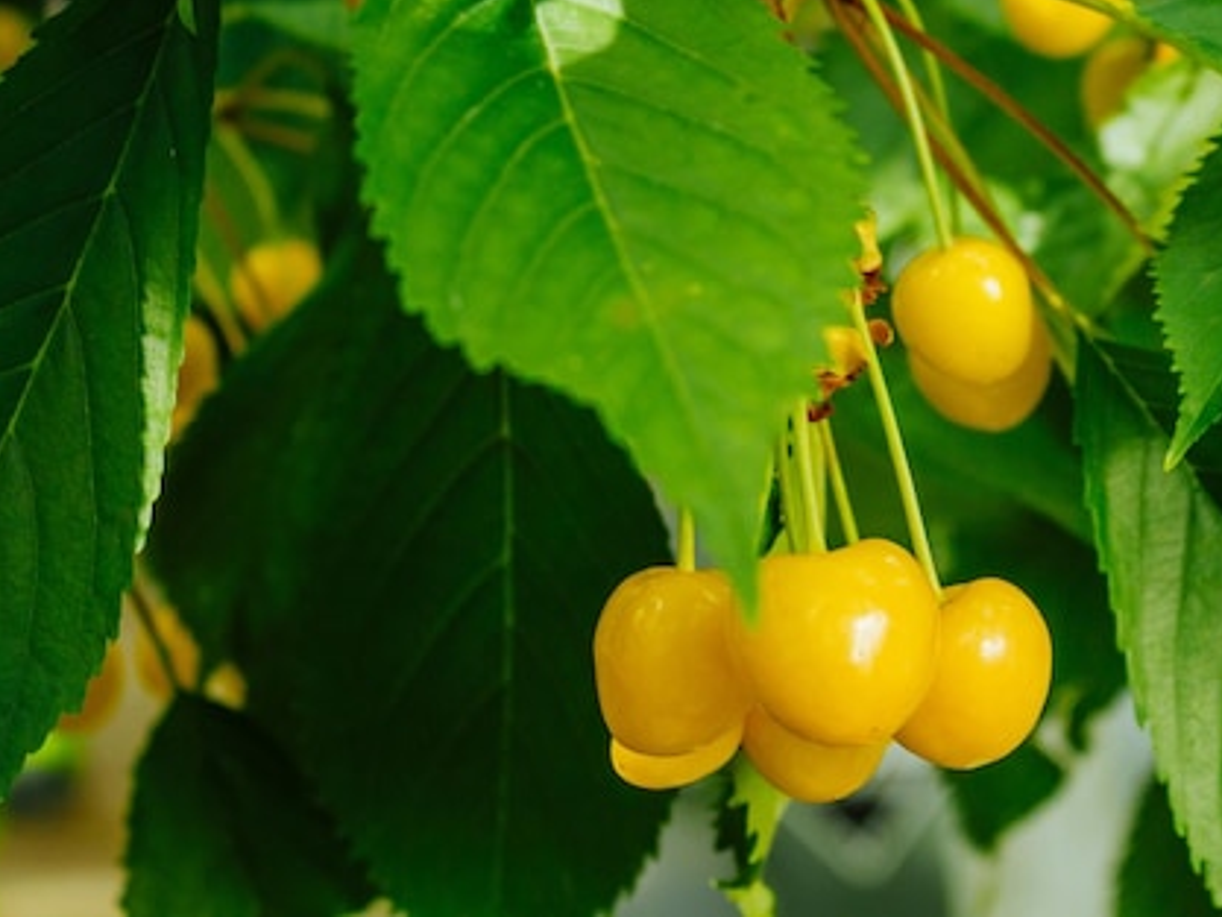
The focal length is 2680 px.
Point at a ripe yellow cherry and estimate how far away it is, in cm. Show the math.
Position in the image: (842, 643)
Edges: (798, 733), (886, 540)
Size in the image = √((886 - 798)² + (733 - 540)²) = 212 px
True size ≈ 2.1 cm
Distance from the camera = focal length · true size / size in the image = 2680 · 2.1 / 212 = 26.5 cm
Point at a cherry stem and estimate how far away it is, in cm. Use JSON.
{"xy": [892, 68], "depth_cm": 31.1}
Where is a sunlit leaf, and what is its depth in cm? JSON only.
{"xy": [596, 127], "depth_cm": 25.1}
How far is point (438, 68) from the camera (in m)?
0.258
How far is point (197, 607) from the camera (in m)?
0.437
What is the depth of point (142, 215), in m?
0.302
